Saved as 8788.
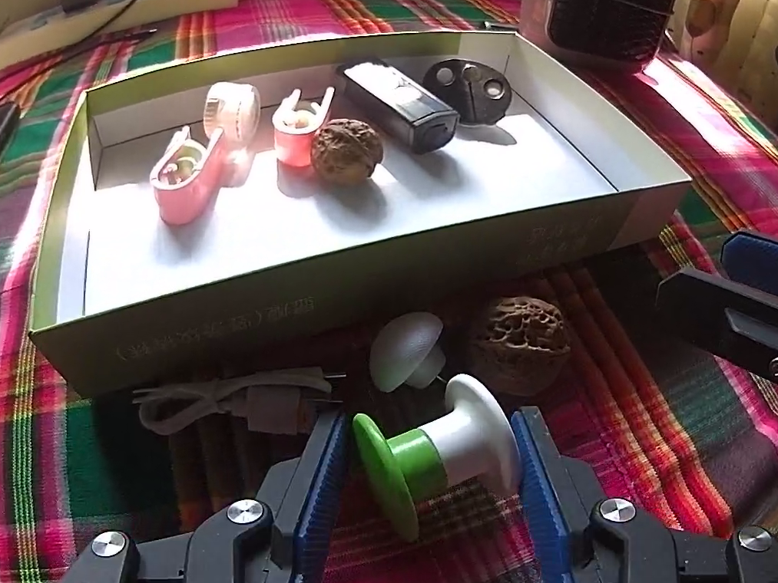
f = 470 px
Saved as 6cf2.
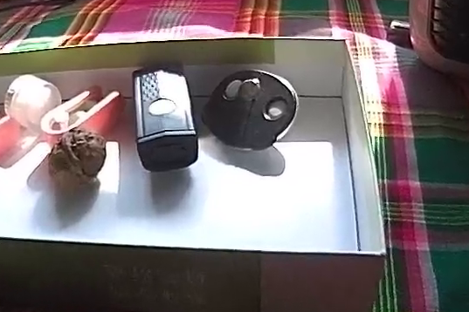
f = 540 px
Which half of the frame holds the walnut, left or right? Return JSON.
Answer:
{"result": "left"}
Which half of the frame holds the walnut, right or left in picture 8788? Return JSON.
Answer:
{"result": "right"}
